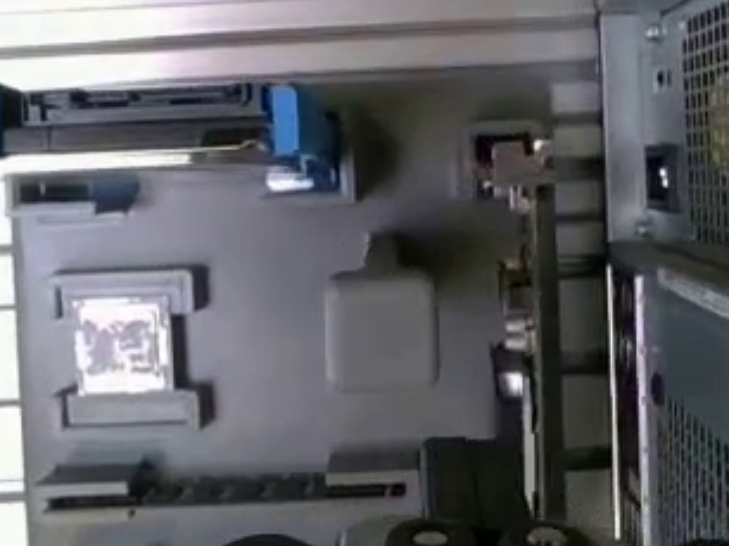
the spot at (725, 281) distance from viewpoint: 0.244 metres.
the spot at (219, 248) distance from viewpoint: 0.373 metres.
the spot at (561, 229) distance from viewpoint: 0.375 metres.
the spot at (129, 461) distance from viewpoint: 0.382 metres.
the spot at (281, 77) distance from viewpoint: 0.372 metres.
